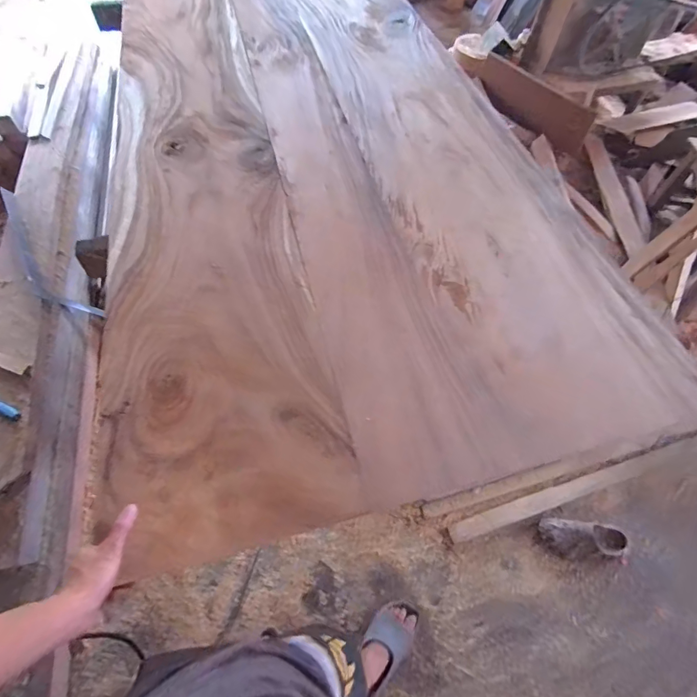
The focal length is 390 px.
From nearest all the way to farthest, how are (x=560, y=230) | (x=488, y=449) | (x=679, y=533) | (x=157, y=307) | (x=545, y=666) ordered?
1. (x=488, y=449)
2. (x=157, y=307)
3. (x=560, y=230)
4. (x=545, y=666)
5. (x=679, y=533)

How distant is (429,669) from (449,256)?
1136 mm

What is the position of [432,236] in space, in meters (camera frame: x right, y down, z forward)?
(0.180, -0.243, 0.841)

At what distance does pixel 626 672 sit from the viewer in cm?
119.4

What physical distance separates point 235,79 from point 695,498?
2031 millimetres

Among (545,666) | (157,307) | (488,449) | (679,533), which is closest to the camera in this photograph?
(488,449)

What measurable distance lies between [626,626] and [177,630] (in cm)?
132.8

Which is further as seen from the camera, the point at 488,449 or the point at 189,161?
the point at 189,161

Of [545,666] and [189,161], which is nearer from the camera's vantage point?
[189,161]

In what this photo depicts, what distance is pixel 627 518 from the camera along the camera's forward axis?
138.7 centimetres

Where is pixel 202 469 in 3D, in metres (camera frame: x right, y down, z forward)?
(-0.217, 0.178, 0.589)

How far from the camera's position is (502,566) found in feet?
4.254

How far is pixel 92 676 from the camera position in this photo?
1123 mm

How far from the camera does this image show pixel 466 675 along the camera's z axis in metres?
1.163

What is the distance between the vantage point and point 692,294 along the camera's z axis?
5.306 feet

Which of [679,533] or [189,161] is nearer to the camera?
[189,161]

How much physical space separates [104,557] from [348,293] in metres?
0.542

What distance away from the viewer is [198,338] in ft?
2.279

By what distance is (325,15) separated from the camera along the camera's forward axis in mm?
1334

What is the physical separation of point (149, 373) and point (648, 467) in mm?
1587

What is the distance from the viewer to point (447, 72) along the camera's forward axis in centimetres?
119.2

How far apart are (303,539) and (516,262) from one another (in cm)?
104.7

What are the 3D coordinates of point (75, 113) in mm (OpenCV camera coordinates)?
(-1366, -1179, 1865)
